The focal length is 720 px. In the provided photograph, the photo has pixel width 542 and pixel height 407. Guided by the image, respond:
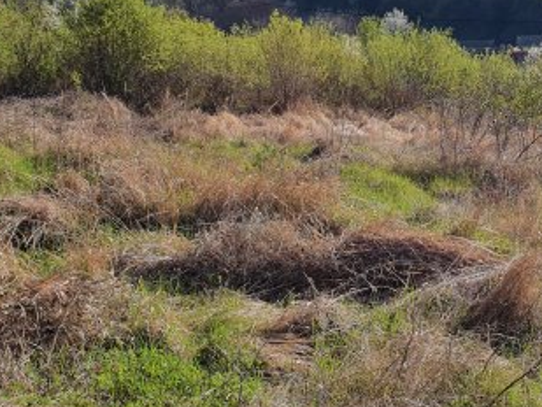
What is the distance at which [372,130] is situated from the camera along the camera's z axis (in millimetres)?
12220

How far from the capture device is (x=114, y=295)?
15.4ft

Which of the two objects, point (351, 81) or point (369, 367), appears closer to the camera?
point (369, 367)

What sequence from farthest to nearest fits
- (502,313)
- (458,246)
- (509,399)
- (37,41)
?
(37,41) → (458,246) → (502,313) → (509,399)

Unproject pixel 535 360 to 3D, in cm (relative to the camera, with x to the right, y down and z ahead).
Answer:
(157, 93, 425)

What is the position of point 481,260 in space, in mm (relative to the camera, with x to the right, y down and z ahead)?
(1624, 440, 5549)

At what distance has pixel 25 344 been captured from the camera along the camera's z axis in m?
4.21

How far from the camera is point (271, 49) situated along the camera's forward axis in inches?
583

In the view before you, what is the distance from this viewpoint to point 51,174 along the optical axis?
306 inches

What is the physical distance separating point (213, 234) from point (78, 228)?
1.22 m

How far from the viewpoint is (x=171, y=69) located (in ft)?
45.8

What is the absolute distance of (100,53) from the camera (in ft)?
44.3

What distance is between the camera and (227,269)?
18.2 feet

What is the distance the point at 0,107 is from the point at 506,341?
9.39 m

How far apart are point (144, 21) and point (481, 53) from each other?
9.97m

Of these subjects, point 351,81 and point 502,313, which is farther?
point 351,81

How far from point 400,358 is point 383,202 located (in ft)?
13.0

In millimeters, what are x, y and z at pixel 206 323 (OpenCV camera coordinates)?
(-422, 784, 4731)

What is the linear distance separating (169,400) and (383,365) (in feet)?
3.76

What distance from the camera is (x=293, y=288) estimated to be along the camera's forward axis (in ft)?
17.8

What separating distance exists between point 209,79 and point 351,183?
6.72 metres

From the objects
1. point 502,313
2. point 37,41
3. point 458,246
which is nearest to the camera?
point 502,313
